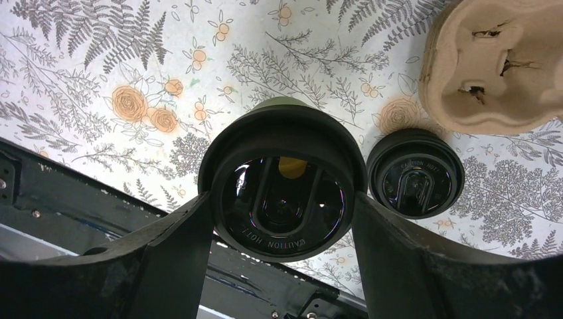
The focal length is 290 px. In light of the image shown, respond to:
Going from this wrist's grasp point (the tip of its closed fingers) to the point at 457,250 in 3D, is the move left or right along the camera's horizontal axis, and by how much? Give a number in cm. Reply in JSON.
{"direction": "right", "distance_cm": 4.5}

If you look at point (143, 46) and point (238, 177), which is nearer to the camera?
point (238, 177)

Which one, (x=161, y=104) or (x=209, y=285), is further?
(x=209, y=285)

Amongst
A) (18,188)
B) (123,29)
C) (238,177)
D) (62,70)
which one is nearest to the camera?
(238,177)

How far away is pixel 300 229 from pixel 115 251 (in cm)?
9.7

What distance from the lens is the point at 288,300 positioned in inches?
16.02

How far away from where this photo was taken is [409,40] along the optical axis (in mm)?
268

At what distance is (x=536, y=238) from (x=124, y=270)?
1.444 feet

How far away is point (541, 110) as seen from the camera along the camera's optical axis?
0.224 meters

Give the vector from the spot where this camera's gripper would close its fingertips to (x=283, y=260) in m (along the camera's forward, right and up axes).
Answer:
(0.011, 0.000, -0.036)

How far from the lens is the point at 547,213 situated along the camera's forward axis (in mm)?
326

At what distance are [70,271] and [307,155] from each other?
0.092 m

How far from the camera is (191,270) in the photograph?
0.111 meters

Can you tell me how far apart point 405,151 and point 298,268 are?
0.213 m

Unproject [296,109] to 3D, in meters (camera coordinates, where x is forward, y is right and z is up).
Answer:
(0.135, 0.006, 0.025)

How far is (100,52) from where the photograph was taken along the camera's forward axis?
29.4 cm

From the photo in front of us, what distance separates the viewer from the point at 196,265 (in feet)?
0.379

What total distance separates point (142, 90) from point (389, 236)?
0.301m

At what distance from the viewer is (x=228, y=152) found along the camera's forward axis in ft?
0.444

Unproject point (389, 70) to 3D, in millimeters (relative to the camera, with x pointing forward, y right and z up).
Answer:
(280, 103, 90)

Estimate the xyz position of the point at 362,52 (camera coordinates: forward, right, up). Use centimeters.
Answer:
(27.5, 7.6, 10.6)

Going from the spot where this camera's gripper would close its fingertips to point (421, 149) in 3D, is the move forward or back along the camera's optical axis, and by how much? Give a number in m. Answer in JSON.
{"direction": "forward", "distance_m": 0.116}

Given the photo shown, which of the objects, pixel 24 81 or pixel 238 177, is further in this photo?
pixel 24 81

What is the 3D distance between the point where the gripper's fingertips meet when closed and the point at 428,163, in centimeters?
17.8

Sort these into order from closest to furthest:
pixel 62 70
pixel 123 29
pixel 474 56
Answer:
pixel 474 56, pixel 123 29, pixel 62 70

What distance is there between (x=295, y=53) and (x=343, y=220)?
0.631 ft

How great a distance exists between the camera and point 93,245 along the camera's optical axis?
15.44 inches
